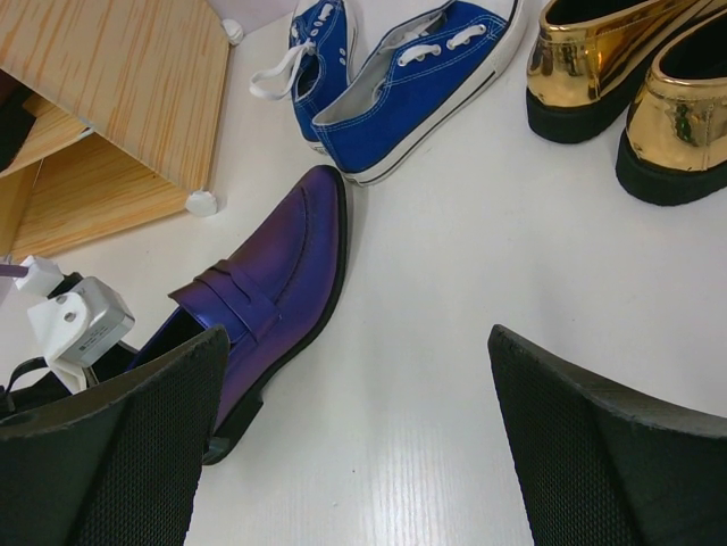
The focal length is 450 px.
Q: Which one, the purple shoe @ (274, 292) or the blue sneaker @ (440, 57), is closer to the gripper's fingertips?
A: The purple shoe.
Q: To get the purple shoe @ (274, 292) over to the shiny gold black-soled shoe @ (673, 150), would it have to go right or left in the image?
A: Right.
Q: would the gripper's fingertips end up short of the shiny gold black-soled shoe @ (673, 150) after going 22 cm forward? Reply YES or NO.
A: NO.
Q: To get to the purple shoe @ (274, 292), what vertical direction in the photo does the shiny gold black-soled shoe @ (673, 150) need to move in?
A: Down.
